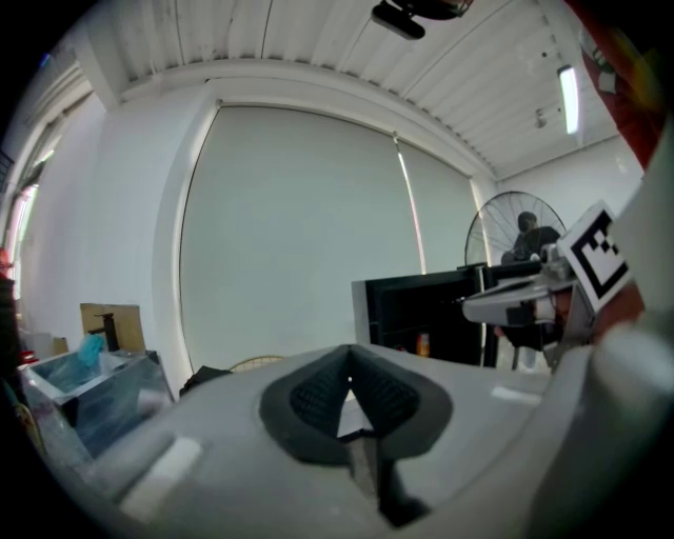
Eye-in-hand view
**Question:** From where this photo was taken, how far away is pixel (199,298)?
**Answer:** about 0.72 m

**Question:** Which is the closer of the two, pixel (289,201) or pixel (470,181)?
**Answer:** pixel (289,201)

**Question:** Estimate the camera's range to pixel (441,164).
**Answer:** about 1.80 m

**Question:** Work out which of pixel (428,243) and pixel (468,176) is closer to the camera.
**Answer:** pixel (428,243)

